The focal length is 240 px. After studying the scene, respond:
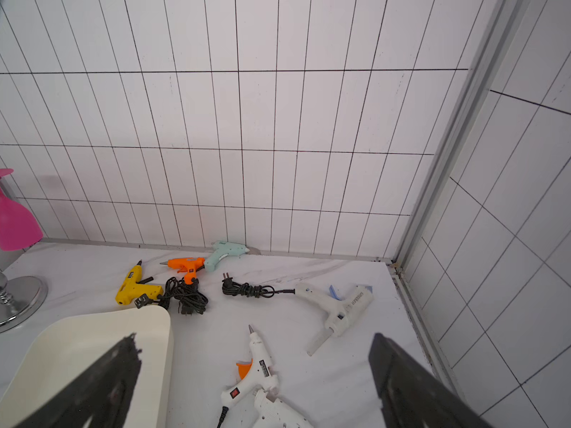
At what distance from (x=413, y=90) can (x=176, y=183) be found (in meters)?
0.586

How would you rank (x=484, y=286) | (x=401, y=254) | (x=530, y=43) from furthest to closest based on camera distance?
(x=401, y=254), (x=484, y=286), (x=530, y=43)

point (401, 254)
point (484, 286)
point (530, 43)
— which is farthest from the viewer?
point (401, 254)

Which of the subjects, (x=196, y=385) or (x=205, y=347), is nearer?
(x=196, y=385)

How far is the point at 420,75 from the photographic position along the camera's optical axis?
0.493 metres

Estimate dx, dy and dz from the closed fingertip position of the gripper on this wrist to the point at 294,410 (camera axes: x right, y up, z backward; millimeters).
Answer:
(25, -265, -324)

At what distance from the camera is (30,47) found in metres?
0.446

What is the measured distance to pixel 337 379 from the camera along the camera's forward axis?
1.576ft

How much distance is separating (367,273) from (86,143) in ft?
2.695

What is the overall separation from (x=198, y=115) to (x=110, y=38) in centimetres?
21.1

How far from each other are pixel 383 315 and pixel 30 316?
84.0 centimetres

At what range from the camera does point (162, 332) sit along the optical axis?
501 mm

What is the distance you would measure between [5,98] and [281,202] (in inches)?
28.32

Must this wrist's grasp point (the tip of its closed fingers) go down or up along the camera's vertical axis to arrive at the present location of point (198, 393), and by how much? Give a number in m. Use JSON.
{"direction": "down", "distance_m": 0.262}

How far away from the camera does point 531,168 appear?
438 mm

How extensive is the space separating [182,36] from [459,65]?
0.524 metres

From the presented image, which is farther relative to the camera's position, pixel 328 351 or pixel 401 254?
pixel 401 254

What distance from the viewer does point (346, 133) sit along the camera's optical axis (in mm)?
558

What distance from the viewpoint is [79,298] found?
551 mm

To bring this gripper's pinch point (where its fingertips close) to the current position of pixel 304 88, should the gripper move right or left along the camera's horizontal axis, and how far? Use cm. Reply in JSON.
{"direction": "right", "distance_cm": 4.9}

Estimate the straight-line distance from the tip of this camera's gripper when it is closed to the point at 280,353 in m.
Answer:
0.466

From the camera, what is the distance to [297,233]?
2.363 ft

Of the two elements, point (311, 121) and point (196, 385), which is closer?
point (196, 385)

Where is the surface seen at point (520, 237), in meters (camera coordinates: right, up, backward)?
(0.392, -0.036, -0.455)

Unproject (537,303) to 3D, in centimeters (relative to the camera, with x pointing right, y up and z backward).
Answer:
(39.0, -13.0, -42.5)

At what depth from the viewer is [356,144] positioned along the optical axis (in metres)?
0.571

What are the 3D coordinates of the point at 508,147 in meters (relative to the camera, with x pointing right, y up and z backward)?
(0.385, 0.108, -0.468)
